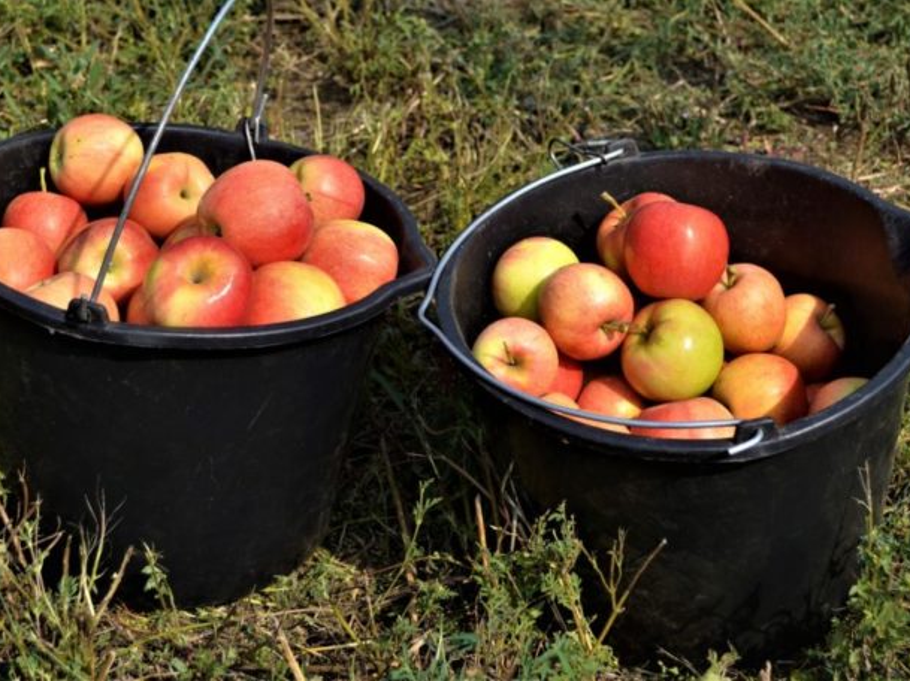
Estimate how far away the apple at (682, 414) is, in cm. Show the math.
Endpoints: (631, 429), (734, 429)
Physical span ≈ 19.5 cm
Span in the image = 734 − 631 = 103 px
Focal length ≈ 1390 px
Depth = focal length × physical span ÷ span in the image = 1390 × 19.5 ÷ 103 = 263.2 cm
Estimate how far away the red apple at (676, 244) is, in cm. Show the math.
Endpoints: (622, 249), (729, 249)
Physical span ≈ 21.5 cm
Span in the image = 729 − 622 = 107 px
Depth = focal length × physical span ÷ span in the image = 1390 × 21.5 ÷ 107 = 279.3 cm
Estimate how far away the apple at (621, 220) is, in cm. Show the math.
Endpoints: (625, 200), (624, 275)
Physical span ≈ 16.0 cm
Span in the image = √((625 − 624)² + (275 − 200)²) = 75 px
Depth = focal length × physical span ÷ span in the image = 1390 × 16.0 ÷ 75 = 296.5 cm
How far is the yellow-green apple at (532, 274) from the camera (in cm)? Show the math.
Endpoints: (556, 239), (499, 314)
Physical span ≈ 19.5 cm
Span in the image = √((556 − 499)² + (314 − 239)²) = 94 px
Depth = focal length × physical span ÷ span in the image = 1390 × 19.5 ÷ 94 = 288.4 cm
